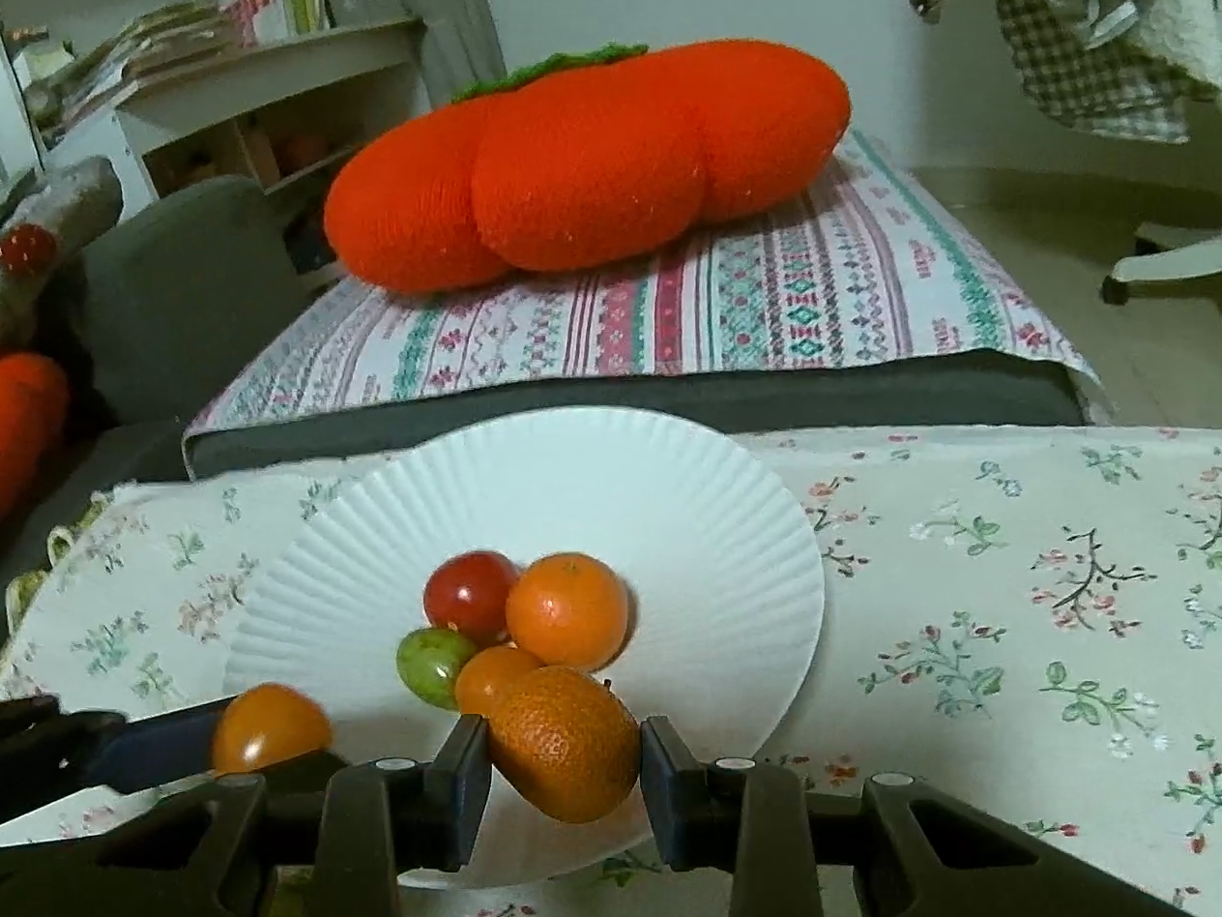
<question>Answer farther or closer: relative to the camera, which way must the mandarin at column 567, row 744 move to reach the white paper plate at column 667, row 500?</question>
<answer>Farther.</answer>
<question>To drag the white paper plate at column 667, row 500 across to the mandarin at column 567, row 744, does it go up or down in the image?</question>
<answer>Down.</answer>
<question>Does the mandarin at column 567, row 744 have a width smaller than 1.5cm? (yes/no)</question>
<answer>No.</answer>
